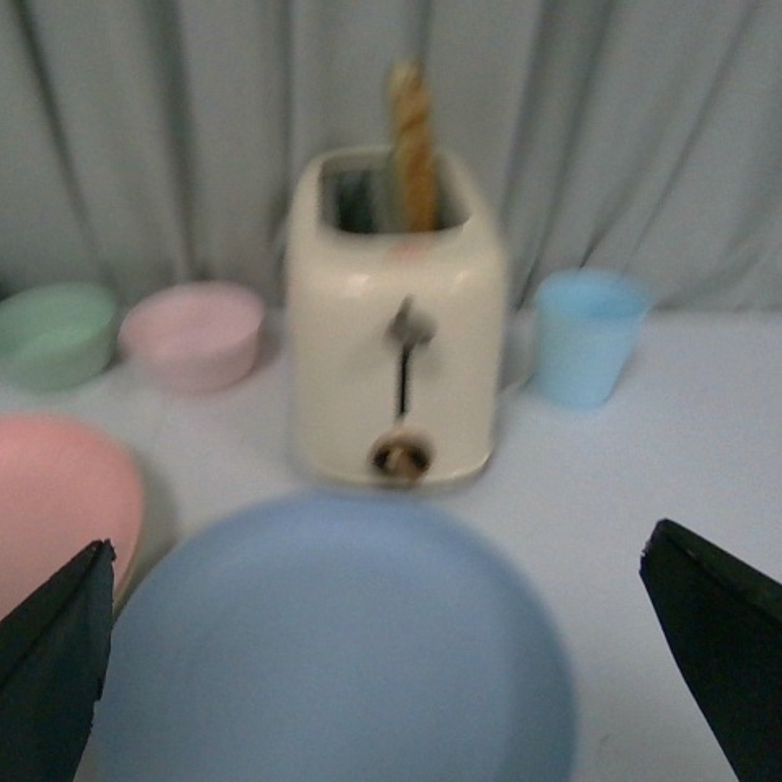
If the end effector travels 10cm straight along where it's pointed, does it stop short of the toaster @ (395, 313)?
yes

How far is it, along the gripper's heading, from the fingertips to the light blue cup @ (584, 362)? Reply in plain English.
The fingertips would come level with the light blue cup @ (584, 362) after a forward move of 33.3cm.

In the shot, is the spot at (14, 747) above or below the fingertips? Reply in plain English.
The spot at (14, 747) appears below the fingertips in the shot.

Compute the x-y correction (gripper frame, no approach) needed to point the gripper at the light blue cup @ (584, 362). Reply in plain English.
In gripper coordinates, pointing the fingers straight at the light blue cup @ (584, 362) calls for a shift of 19.1cm to the right and 13.6cm down.

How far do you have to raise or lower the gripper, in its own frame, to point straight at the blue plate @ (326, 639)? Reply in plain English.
The up/down offset of the blue plate @ (326, 639) from the tool axis, in the end effector's frame, is 21.1cm down.

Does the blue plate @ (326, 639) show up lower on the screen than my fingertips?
Yes.

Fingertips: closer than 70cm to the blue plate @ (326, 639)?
yes

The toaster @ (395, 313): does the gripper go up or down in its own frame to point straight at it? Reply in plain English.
In the end effector's frame, pointing straight at the toaster @ (395, 313) requires the gripper to move down.

